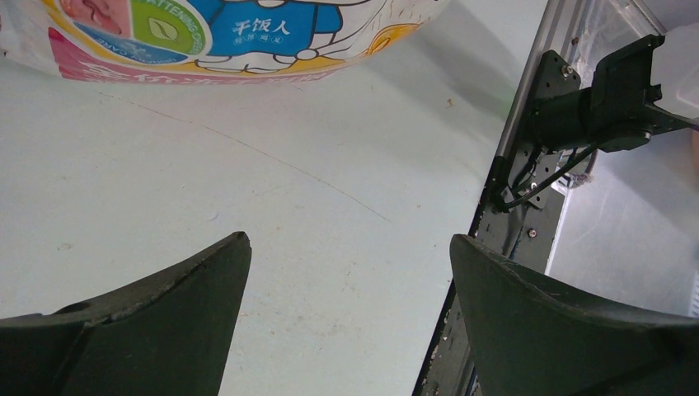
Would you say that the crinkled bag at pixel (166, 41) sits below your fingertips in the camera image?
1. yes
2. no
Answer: 2
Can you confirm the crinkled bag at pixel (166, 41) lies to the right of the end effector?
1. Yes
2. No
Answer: 2
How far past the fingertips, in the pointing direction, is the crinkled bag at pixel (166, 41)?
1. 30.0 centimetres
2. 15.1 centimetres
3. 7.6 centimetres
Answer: 3
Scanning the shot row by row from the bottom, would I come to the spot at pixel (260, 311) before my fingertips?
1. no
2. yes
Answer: 2
